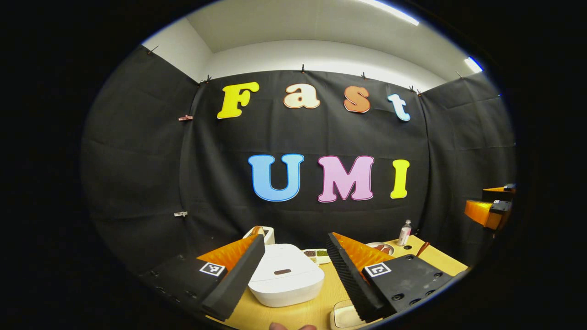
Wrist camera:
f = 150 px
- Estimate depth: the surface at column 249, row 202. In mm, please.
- around 820mm
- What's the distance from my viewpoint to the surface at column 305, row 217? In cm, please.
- around 81.5cm
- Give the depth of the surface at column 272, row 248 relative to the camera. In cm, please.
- around 50.9cm
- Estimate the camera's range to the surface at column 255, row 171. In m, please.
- around 0.826m
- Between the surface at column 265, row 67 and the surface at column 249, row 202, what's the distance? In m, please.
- around 1.138m
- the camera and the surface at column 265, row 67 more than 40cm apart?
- yes
